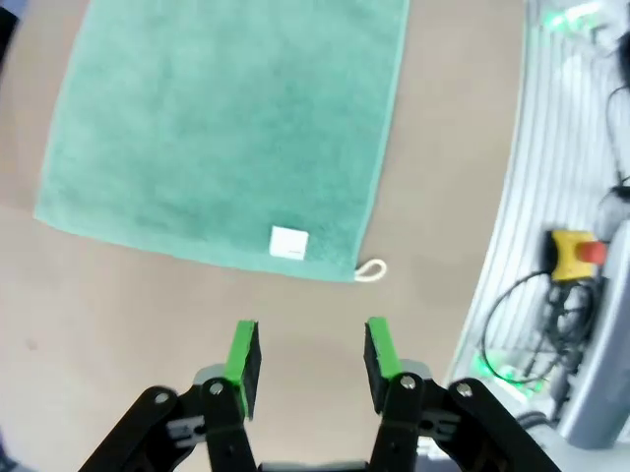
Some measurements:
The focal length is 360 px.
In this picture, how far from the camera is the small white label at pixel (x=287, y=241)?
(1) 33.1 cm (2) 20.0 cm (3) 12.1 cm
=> 1
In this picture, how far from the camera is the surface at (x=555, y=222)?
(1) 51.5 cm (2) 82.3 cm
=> 1
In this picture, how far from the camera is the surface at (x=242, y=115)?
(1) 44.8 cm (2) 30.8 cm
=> 2
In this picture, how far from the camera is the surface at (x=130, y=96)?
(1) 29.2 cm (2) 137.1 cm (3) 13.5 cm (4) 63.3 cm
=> 1
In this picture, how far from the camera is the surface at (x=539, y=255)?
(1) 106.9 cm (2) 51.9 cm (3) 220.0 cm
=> 2
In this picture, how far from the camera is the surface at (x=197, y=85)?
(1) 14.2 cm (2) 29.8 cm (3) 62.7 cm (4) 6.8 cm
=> 2
